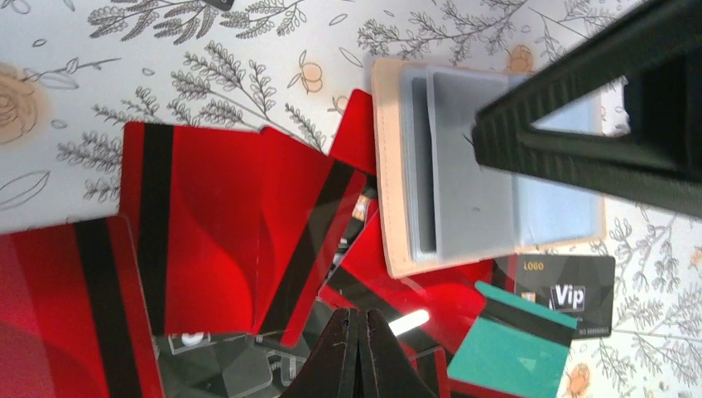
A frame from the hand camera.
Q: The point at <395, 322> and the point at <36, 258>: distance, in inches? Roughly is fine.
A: 6
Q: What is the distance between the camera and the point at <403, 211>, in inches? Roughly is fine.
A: 7
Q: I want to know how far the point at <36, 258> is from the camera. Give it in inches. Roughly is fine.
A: 5
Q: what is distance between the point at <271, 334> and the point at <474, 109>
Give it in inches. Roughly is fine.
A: 6
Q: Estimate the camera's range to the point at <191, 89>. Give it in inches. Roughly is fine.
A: 6
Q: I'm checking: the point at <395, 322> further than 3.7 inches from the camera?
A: yep
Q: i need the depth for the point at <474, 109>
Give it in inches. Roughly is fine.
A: 7
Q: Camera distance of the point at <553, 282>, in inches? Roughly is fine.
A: 9
